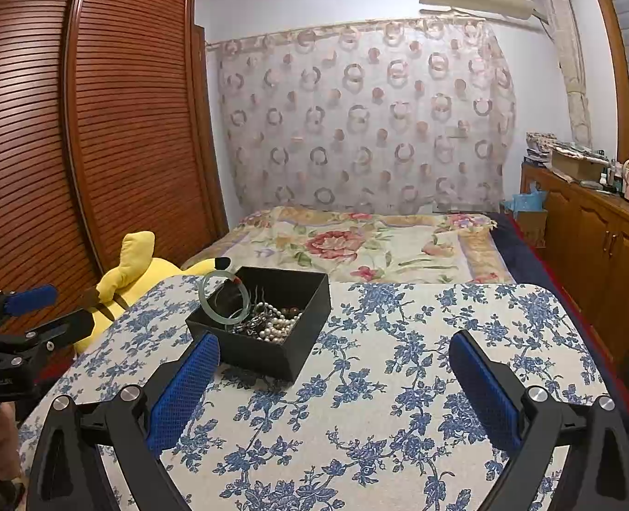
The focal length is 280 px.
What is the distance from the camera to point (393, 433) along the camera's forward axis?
0.662 ft

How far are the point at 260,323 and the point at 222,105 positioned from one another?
233.3cm

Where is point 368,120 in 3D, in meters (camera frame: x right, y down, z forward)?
(0.389, -0.994, 1.904)

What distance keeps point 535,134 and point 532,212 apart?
773 mm

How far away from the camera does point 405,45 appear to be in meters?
1.570

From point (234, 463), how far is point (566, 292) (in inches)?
69.92

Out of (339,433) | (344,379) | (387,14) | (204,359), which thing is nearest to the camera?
(204,359)

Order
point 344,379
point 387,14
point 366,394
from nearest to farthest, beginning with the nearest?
1. point 366,394
2. point 344,379
3. point 387,14

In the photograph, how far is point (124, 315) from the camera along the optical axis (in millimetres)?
407

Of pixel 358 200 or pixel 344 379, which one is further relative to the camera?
pixel 358 200

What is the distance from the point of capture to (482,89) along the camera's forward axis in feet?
5.027

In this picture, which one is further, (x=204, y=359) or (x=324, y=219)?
(x=324, y=219)

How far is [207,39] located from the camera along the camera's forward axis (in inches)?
73.02

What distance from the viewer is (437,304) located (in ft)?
1.139

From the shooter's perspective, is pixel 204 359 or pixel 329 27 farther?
pixel 329 27

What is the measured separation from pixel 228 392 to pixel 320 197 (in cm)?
208.2

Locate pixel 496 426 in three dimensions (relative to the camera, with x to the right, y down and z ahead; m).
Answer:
(0.052, 0.050, 0.059)

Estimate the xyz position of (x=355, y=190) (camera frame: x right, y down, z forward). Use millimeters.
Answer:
(312, -506, 2157)

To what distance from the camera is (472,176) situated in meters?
1.846

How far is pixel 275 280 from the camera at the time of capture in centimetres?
37.6

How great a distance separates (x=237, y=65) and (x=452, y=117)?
1740mm

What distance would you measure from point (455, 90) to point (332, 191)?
4.108 feet

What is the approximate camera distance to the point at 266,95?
6.485ft
